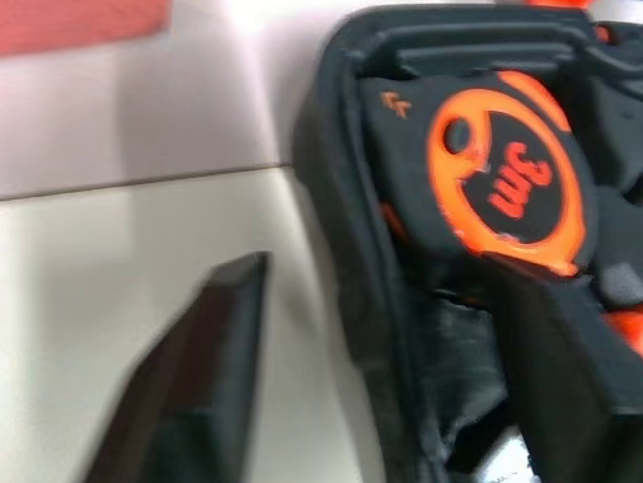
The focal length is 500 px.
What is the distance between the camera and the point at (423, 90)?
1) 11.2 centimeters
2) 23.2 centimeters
1) 11.2 centimeters
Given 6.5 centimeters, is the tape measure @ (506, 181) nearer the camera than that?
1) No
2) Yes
1) No
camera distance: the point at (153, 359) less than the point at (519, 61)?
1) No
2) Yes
2) Yes
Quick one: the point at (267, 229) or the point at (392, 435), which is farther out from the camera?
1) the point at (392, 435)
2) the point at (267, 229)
2) the point at (267, 229)
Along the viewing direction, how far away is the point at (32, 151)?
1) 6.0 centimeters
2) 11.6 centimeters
2) 11.6 centimeters
